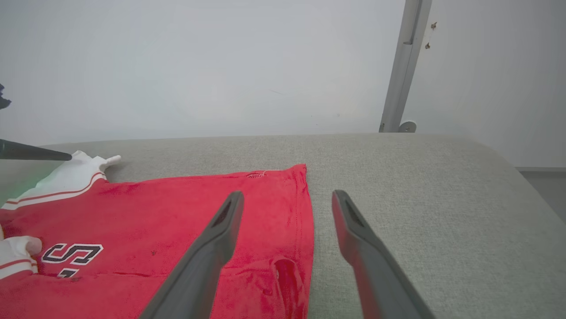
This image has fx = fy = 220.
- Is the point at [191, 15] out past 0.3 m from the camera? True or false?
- true
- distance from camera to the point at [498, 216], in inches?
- Its depth is about 9 in.
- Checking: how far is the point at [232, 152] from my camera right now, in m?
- Approximately 0.36 m.
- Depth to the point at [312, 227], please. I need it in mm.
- Roughly 228 mm.
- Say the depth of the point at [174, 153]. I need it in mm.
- 377 mm or so.
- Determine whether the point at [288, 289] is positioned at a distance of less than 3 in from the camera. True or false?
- false
